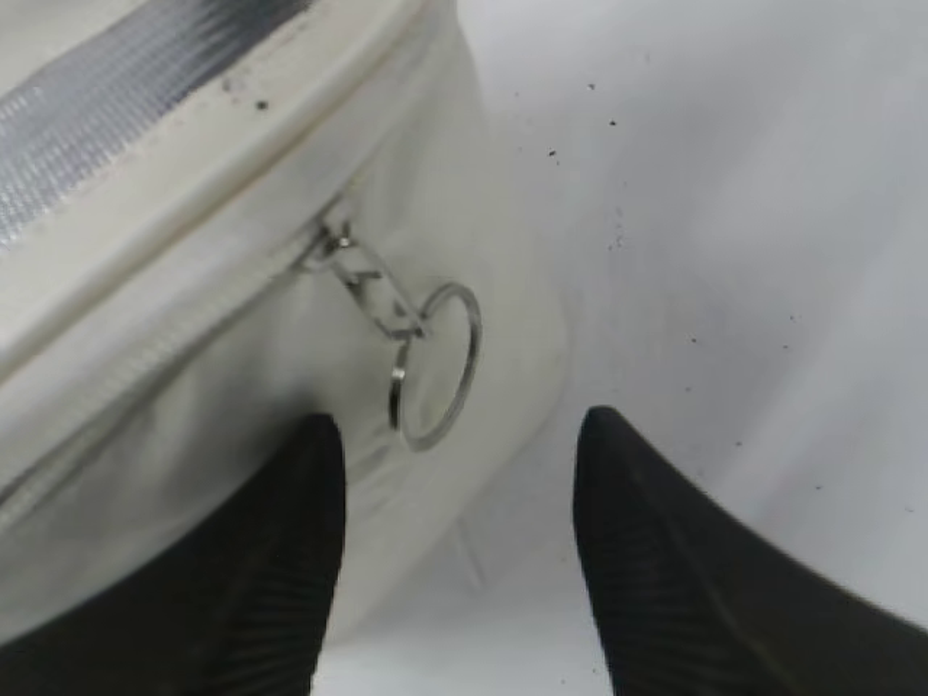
In which direction and by how much should the end effector translate sideways to align with the bag at <263, 232>? left: 24 mm
depth of the bag at <263, 232> about 86 mm
How much should the hand move up or down, in its own frame, to line up with the bag at <263, 232>? up: 48 mm
